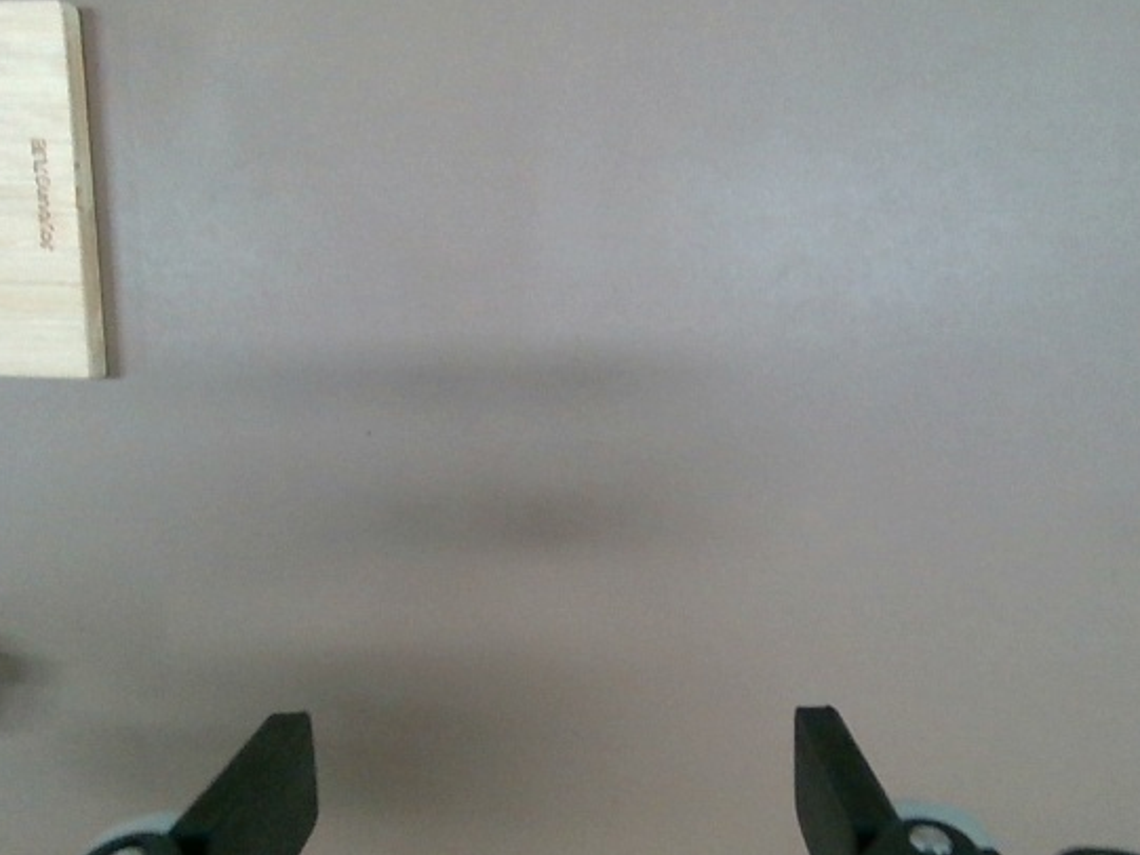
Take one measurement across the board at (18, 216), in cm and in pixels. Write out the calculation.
Real size: about 23.5 cm
Opposite edges: (18, 1), (18, 375)
Size in pixels = 375 - 1 = 374 px
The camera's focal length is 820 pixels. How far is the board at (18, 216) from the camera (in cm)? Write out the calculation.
Distance from the camera = focal length * real size / size in pixels = 820 * 23.5 / 374 = 51.5 cm
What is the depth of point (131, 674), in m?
0.586
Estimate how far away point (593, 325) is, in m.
0.505
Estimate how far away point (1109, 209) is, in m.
0.458
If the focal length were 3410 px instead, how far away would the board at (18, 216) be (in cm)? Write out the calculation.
Distance from the camera = focal length * real size / size in pixels = 3410 * 23.5 / 374 = 214.3 cm
